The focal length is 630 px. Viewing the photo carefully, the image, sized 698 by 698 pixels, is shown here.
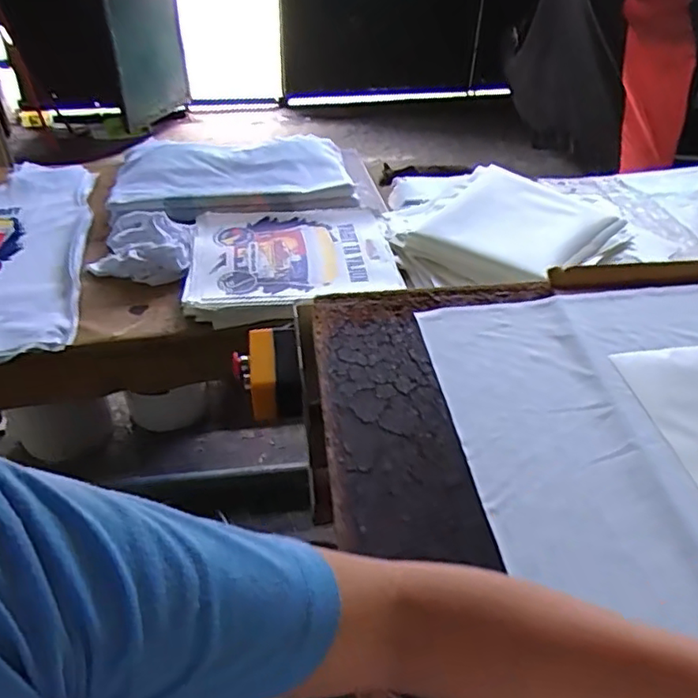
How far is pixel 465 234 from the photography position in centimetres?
128.1

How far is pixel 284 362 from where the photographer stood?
2.760 ft

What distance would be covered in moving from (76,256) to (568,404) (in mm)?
1003

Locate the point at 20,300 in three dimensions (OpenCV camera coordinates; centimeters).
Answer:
(-61.6, -9.1, 118.3)

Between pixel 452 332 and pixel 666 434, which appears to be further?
pixel 452 332

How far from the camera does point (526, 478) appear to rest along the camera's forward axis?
647mm

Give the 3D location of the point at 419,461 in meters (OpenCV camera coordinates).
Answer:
(0.074, 0.118, 0.662)

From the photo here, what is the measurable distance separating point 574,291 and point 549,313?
0.07m

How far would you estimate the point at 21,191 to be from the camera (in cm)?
151.7

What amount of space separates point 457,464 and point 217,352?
1.987 ft

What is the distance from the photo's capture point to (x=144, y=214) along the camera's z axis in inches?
52.76

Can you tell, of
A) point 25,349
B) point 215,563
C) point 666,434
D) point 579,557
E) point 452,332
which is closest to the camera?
point 215,563

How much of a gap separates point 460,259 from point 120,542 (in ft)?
3.65

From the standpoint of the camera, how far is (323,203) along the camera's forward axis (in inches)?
55.36

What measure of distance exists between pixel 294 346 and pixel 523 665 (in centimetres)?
59.3

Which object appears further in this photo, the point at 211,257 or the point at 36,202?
the point at 36,202

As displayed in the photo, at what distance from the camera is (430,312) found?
33.22 inches

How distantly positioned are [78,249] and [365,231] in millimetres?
596

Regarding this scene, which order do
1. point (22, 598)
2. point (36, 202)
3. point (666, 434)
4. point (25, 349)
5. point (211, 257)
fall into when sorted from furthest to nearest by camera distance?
point (36, 202)
point (211, 257)
point (25, 349)
point (666, 434)
point (22, 598)

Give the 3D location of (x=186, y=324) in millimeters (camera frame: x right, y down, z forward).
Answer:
(-288, -44, 1122)

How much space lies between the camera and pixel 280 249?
4.177 ft

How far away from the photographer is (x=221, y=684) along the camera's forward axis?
9.45 inches
